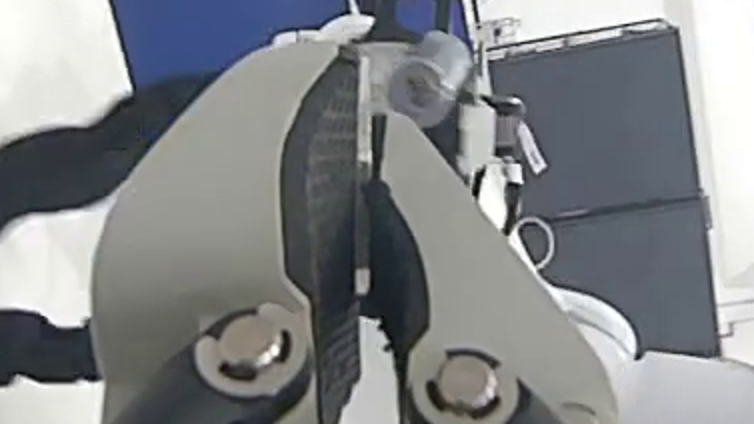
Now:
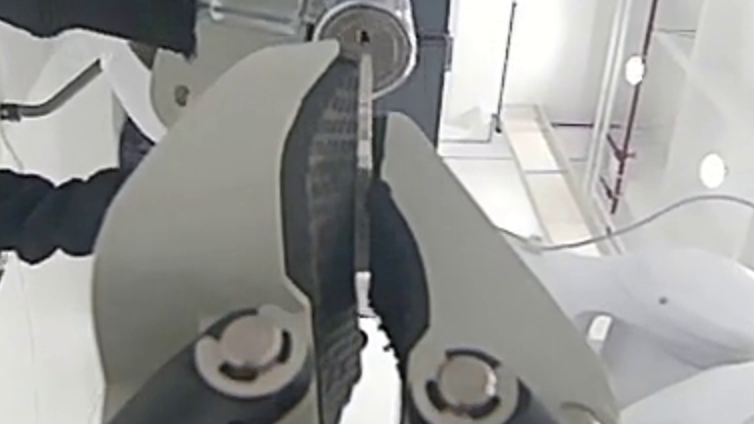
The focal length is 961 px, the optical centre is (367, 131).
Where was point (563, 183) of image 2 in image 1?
out of view
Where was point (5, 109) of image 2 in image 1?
hidden
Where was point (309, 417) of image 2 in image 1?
on the gripper
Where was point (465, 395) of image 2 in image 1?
on the gripper
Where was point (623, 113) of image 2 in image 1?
out of view
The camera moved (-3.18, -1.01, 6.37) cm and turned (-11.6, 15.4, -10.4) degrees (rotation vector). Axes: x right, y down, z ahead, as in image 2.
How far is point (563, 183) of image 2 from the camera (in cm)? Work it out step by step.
Same point in image 1: out of view, so can't triangulate
Depth: about 743.0 cm
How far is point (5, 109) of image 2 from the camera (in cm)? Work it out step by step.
Same point in image 1: hidden, so can't triangulate
Depth: about 270.3 cm
